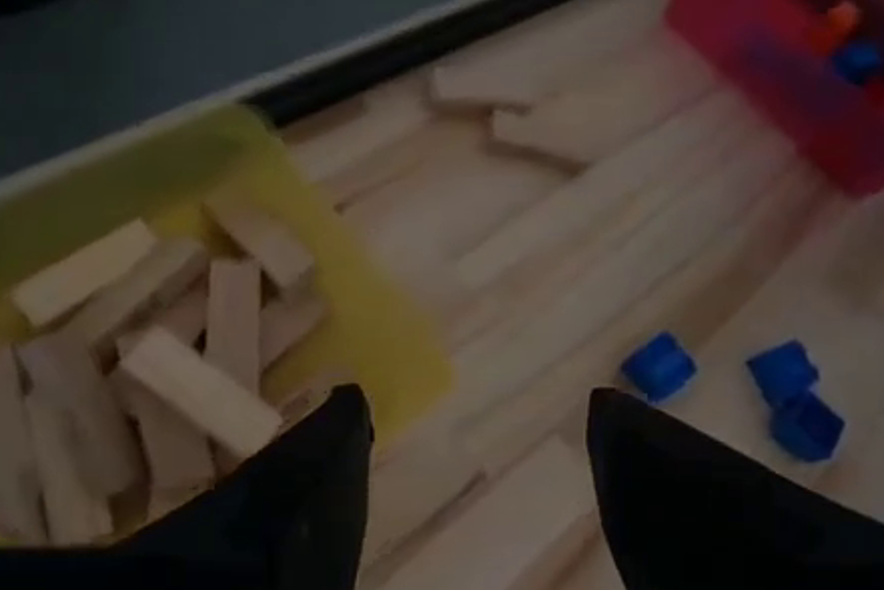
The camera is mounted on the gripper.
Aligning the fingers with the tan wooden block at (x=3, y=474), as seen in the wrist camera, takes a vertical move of 4.1 inches down.
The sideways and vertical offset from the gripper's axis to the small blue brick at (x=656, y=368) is 5.0 inches right and 4.4 inches down.
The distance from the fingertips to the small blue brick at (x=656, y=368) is 12.3 inches.
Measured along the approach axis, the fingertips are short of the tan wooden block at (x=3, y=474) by 5.4 inches.
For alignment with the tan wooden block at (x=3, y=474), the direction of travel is left.
